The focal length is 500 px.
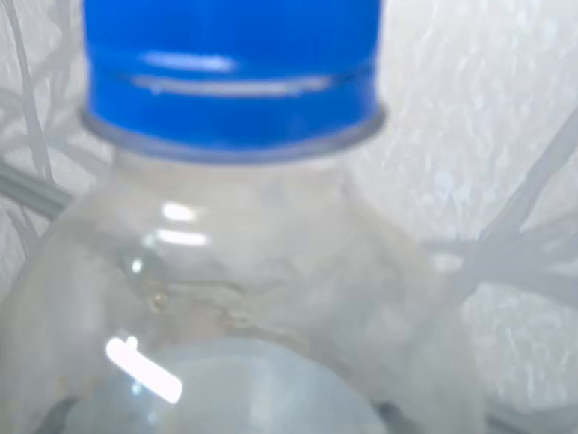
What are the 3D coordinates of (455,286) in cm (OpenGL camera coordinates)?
(16.0, -5.9, -54.8)

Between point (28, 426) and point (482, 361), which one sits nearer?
point (28, 426)

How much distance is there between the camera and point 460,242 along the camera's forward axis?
53.7 cm

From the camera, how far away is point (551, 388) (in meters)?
0.549

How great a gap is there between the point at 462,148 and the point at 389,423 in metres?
0.458

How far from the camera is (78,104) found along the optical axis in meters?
0.602

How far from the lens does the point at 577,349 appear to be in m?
0.536

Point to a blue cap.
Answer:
(230, 30)

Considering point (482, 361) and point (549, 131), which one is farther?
point (482, 361)

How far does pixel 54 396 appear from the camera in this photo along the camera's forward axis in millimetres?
83

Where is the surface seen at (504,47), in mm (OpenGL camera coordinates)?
(197, 150, -485)

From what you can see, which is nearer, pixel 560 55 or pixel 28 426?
pixel 28 426

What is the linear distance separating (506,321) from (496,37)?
0.255 meters

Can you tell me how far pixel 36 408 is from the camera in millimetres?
82

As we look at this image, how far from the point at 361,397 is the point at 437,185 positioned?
0.459m

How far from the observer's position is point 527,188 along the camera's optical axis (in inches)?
20.14

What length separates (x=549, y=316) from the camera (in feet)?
1.753

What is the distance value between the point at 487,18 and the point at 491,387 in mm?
336
